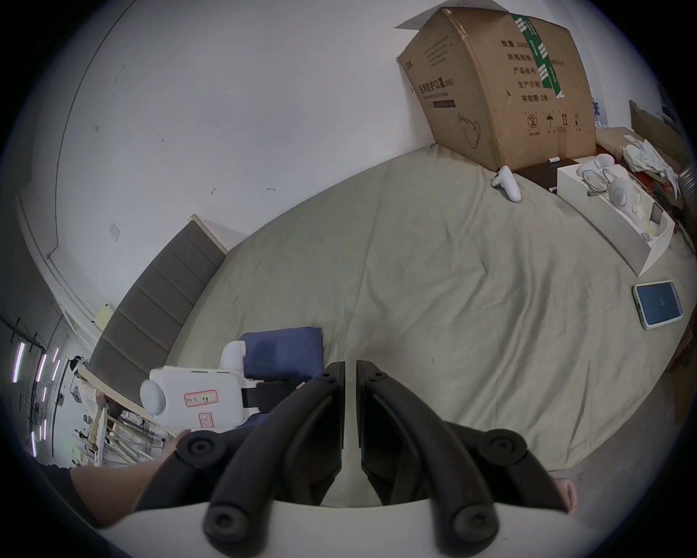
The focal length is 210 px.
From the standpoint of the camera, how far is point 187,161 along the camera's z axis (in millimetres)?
878

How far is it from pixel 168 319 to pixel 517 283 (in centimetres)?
130.5

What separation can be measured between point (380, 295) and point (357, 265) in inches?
4.33

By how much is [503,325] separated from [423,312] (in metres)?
0.12

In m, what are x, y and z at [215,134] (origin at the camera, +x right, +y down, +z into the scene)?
(-0.747, -0.808, 0.805)

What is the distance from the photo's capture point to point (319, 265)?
51.7 cm

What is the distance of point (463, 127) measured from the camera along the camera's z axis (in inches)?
19.44

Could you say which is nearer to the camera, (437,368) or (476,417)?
(476,417)

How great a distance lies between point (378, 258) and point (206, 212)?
130.9 cm

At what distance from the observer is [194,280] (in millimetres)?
999

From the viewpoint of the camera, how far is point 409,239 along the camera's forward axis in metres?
0.42

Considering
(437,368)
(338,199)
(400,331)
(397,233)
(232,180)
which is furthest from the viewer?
(232,180)

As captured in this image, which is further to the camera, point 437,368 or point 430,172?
point 430,172

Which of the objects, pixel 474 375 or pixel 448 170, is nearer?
pixel 474 375

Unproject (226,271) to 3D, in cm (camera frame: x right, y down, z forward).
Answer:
(-63.6, -4.1, 95.7)

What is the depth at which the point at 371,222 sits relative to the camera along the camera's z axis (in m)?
0.54

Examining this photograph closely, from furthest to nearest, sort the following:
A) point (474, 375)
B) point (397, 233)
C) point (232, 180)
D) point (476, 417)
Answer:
point (232, 180) > point (397, 233) > point (474, 375) > point (476, 417)

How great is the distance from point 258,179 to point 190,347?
926 mm

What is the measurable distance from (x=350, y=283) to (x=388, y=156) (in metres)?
0.86

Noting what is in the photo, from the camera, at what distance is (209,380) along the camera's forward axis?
173 mm

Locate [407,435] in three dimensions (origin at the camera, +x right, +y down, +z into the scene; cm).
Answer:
(1.9, 5.0, 5.2)

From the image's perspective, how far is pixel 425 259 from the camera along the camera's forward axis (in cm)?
35.7

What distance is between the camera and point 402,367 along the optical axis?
24.8 cm
